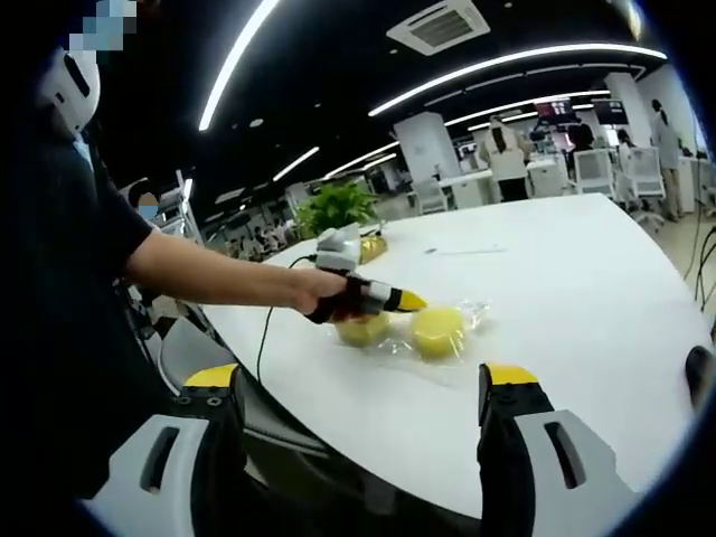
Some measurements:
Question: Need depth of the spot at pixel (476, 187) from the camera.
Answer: 280 cm

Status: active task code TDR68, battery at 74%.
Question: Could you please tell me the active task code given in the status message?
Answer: The active task code is TDR68.

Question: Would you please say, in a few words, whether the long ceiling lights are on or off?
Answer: They are switched on

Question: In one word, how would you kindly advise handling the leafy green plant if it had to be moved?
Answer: Gently

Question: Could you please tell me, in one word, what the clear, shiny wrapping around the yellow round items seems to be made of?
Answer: Plastic

